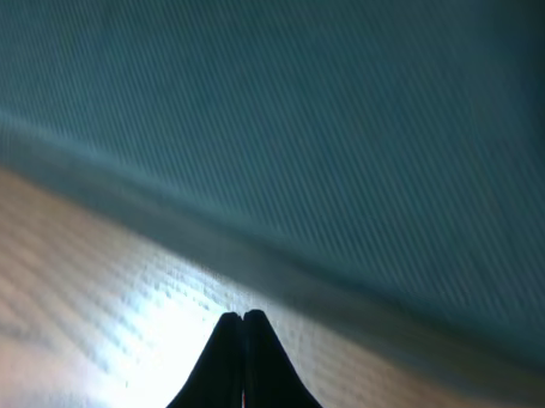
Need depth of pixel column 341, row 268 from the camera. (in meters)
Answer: The camera is 0.136 meters from pixel column 341, row 268.
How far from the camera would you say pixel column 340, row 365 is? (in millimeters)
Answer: That's 138 millimeters.
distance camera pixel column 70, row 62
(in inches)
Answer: The depth is 6.8 inches.
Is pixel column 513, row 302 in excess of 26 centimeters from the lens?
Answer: nope
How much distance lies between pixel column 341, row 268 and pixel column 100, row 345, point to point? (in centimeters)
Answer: Looks like 10.8 centimeters.
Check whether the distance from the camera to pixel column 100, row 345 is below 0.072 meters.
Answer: nope
